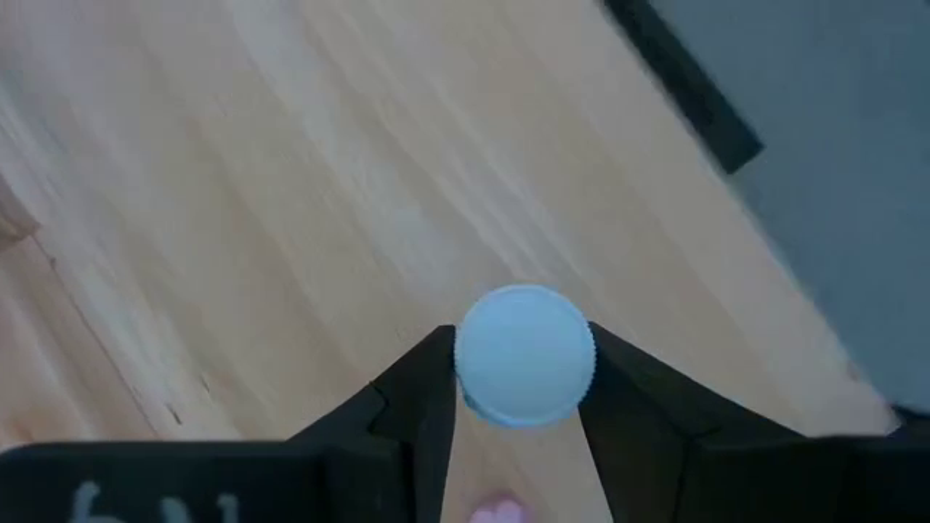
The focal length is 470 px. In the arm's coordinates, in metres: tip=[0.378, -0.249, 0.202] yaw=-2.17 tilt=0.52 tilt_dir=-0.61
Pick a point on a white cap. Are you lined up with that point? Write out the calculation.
White cap: at (525, 339)
Spot straight below the gripper: (518, 344)
Error right in the picture: about -0.002 m
Error up in the picture: about 0.001 m
Picture right, in the arm's axes = (cos(yaw), sin(yaw)) = (cos(-2.17), sin(-2.17)) = (-0.564, -0.826)
Picture up, in the arm's axes = (-sin(yaw), cos(yaw)) = (0.826, -0.564)
Move = error right * picture right + error up * picture up = -0.002 * (-0.564, -0.826) + 0.001 * (0.826, -0.564) = (0.002, 0.001) m
Target = tip + move = (0.378, -0.249) + (0.002, 0.001) = (0.380, -0.248) m
Distance to move = sqrt(0.002^2 + 0.001^2) = 0.002 m
Lined up (within 0.02 m)? 0.002 < 0.02, so yes
